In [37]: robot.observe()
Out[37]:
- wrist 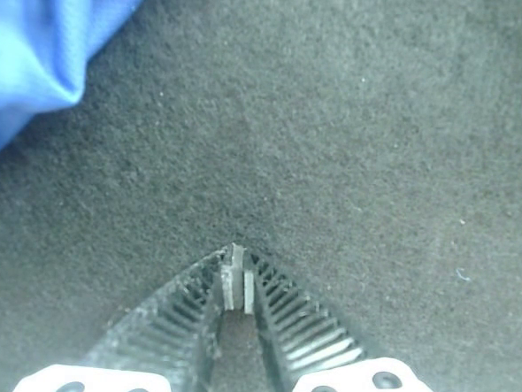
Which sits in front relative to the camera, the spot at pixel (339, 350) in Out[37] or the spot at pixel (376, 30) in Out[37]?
The spot at pixel (339, 350) in Out[37].
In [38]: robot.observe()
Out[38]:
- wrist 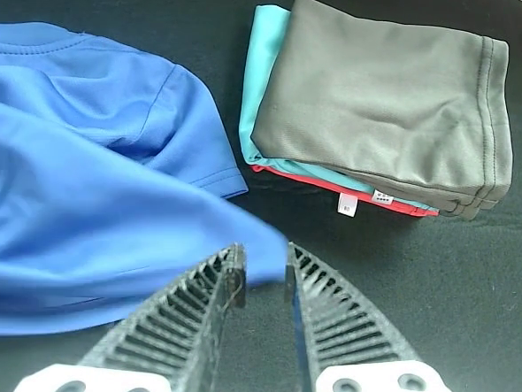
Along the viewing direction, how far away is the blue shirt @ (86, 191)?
22.8 cm.
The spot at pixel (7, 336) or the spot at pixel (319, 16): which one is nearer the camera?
The spot at pixel (7, 336).
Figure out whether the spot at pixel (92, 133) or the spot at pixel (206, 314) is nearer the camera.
The spot at pixel (206, 314).
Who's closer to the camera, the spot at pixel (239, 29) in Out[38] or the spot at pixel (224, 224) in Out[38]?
The spot at pixel (224, 224) in Out[38].
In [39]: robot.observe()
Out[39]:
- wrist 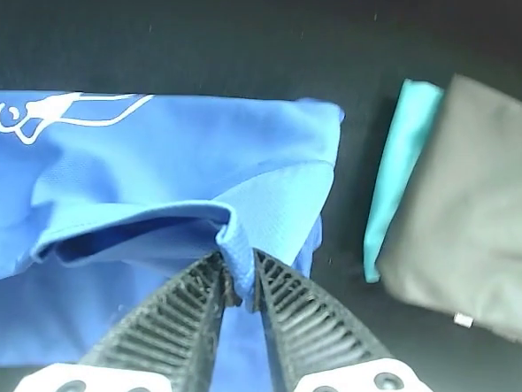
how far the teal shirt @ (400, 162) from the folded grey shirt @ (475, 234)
6.9 cm.
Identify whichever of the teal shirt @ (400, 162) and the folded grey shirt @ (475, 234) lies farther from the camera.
The teal shirt.
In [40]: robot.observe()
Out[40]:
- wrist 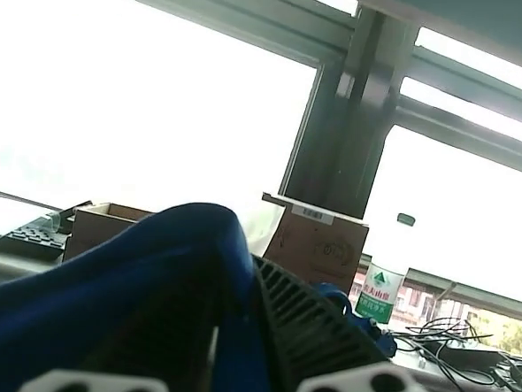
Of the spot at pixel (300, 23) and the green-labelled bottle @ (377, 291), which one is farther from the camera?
The spot at pixel (300, 23).
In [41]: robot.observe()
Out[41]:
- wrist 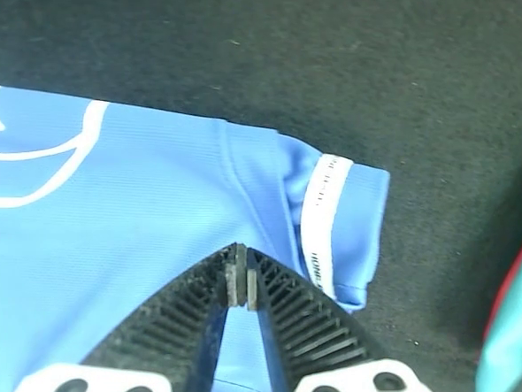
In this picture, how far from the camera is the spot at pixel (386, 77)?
17.2 cm.
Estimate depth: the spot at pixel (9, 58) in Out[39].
29.4 cm.
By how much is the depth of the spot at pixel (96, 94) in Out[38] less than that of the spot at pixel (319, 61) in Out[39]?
4.2 cm.
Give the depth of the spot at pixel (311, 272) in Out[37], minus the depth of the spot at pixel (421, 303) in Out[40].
-93.6 cm.
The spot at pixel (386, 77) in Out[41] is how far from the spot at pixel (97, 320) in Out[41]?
17.1 cm.
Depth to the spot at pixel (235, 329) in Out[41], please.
19.3 cm.
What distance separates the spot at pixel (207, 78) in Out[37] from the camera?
13.4 cm.
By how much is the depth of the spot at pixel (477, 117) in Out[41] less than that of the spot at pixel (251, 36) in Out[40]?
92.2 cm.
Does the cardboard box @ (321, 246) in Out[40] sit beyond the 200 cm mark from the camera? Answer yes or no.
No.
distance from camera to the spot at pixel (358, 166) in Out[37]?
13.8 cm.
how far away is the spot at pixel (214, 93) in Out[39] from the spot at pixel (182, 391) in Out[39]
25.4 cm.
